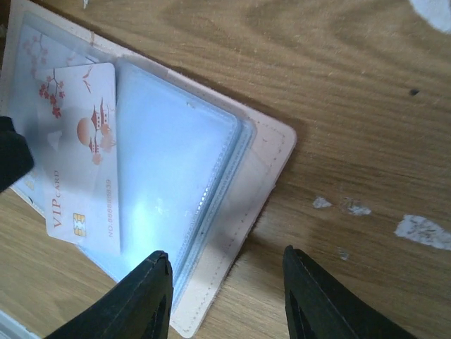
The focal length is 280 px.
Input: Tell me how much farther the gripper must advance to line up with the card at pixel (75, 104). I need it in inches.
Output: 2.2 in
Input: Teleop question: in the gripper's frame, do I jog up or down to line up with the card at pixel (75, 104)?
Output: up
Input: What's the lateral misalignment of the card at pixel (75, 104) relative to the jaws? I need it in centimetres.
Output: 7.1 cm left
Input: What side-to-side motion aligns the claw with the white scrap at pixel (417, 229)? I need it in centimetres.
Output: 6.0 cm right
